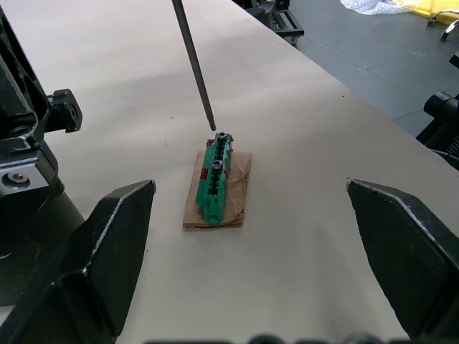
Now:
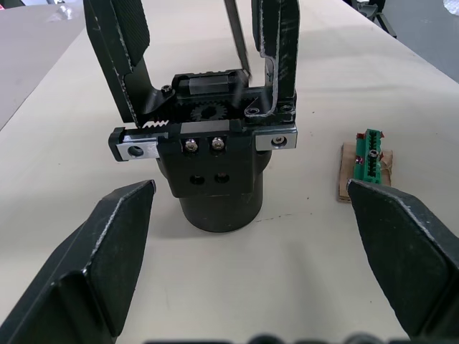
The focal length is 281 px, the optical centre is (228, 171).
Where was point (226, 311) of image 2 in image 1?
out of view
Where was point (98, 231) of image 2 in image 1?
on the gripper
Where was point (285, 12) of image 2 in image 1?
moved
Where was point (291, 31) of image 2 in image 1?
moved
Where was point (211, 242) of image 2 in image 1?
hidden
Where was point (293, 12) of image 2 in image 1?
moved
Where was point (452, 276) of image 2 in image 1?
on the gripper
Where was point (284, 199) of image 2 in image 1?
hidden
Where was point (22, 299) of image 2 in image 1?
on the gripper
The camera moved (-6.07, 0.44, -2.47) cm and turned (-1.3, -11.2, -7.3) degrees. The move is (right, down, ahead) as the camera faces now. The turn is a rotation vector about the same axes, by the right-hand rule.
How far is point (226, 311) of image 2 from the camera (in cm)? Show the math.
Match in image 1: out of view, so can't triangulate
Depth ≈ 11.8 cm
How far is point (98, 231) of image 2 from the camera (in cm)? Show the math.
Match in image 1: it moves with the camera, so can't triangulate
Depth ≈ 6.4 cm
